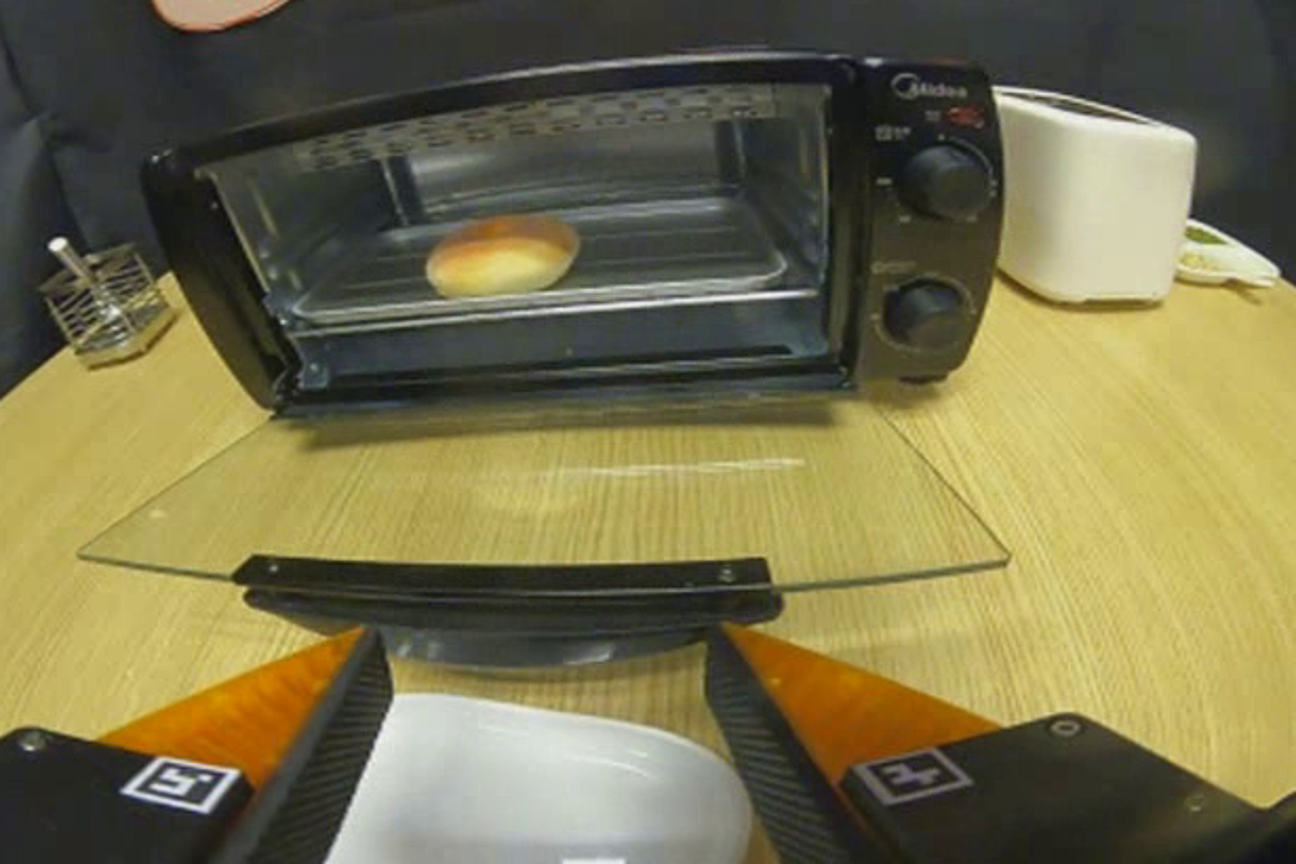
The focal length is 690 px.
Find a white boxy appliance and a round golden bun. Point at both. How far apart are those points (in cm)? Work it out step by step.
White boxy appliance: at (1096, 197), depth ~ 28.9 cm
Round golden bun: at (502, 256), depth ~ 32.6 cm
Offset across the image ~ 34.4 cm
Depth offset = 32.6 - 28.9 = 3.7 cm
Distance = sqrt(offset across the image**2 + depth offset**2) = sqrt(34.4**2 + 3.7**2) = 34.6 cm
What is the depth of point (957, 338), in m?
0.27
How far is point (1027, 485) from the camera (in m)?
0.24
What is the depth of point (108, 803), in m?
0.06
